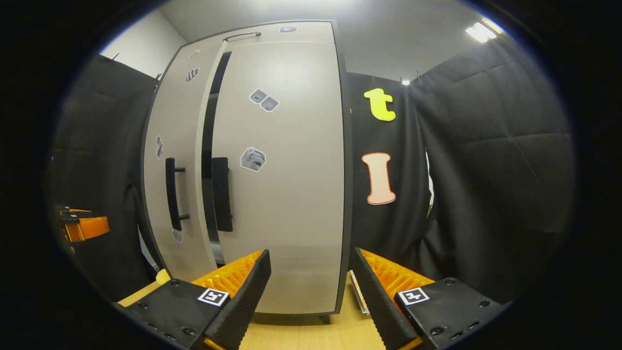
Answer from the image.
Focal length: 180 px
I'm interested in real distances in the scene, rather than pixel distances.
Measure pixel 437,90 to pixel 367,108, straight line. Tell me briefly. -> Straight line: 0.482 metres.
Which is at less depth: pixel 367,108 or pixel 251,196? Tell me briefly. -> That's pixel 251,196.
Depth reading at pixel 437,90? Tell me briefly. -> Its depth is about 0.701 metres.
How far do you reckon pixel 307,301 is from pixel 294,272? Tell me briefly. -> They're about 0.123 metres apart.
